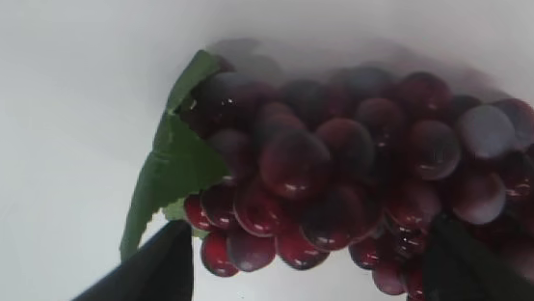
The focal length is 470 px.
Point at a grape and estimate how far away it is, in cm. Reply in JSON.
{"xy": [295, 159], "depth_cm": 11.7}
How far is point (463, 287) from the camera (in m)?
0.094
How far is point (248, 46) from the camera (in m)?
0.171
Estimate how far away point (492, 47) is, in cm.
16.7
